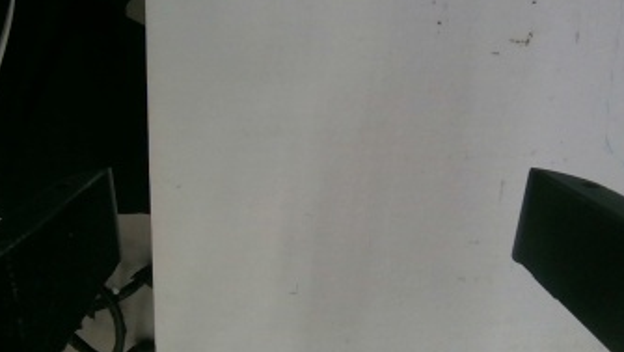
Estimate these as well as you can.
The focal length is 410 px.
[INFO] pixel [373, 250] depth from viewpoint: 28.4 centimeters
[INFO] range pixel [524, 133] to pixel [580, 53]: 5.9 centimeters
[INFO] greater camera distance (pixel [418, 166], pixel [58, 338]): pixel [418, 166]
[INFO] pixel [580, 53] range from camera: 26.6 centimeters
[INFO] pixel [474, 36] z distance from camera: 26.0 centimeters
